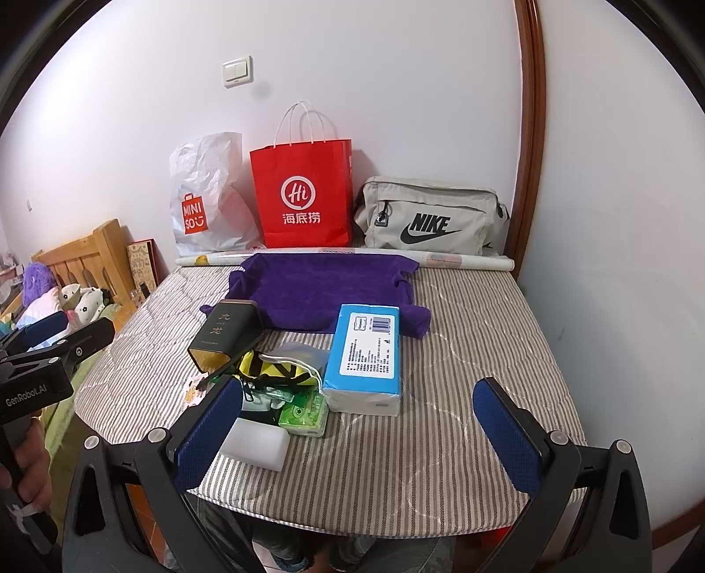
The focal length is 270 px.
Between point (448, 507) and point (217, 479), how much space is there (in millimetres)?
272

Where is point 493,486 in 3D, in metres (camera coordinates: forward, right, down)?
(0.234, 0.160, 0.221)

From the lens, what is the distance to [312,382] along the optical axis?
0.325 metres

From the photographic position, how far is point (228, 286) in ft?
1.891

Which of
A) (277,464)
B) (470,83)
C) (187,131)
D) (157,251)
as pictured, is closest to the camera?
(277,464)

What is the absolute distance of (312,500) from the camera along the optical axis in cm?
23.7

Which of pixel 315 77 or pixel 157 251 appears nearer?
pixel 315 77

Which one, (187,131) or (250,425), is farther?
(187,131)

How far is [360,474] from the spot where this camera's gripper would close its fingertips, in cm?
21.3

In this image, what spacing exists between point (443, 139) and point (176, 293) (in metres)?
0.794

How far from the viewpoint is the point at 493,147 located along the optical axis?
0.603 meters

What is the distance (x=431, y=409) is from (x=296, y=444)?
180 mm

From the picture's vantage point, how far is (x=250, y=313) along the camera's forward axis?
406mm

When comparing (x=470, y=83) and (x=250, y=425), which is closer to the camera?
(x=250, y=425)

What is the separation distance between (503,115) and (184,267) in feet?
3.272

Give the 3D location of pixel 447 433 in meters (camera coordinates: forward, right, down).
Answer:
(0.301, 0.113, 0.169)

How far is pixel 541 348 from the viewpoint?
40.5 cm

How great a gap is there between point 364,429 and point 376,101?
0.720m

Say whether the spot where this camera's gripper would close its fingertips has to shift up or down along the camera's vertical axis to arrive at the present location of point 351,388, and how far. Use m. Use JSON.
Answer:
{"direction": "down", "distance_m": 0.064}

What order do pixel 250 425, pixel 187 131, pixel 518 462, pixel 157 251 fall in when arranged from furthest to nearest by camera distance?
pixel 157 251, pixel 187 131, pixel 250 425, pixel 518 462

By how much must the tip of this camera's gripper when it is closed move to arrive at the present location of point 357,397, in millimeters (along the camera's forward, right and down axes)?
(172, -2, 77)

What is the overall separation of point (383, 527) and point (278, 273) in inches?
20.91

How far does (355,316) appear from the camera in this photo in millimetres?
394

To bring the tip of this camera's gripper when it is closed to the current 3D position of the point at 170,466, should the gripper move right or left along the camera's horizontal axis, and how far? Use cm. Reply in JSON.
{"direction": "left", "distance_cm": 5.5}

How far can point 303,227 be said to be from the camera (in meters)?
0.655

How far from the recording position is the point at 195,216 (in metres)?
0.577

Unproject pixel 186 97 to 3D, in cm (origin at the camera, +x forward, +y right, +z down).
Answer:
(52.5, -52.3, -61.9)
